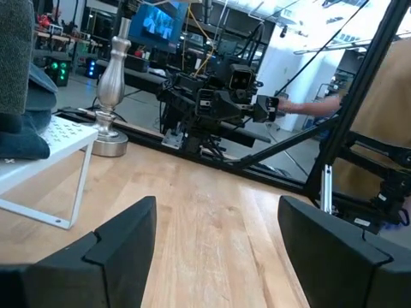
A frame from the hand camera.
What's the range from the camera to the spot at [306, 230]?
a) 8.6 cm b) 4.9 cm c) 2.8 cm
a

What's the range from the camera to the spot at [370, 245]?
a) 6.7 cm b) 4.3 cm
a

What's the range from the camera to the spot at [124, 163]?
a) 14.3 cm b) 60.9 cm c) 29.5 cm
b

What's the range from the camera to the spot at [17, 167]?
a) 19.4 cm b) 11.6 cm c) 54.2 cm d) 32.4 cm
a

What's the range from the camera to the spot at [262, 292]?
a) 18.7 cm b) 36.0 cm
b

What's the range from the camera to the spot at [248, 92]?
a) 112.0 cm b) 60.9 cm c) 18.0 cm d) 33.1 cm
b

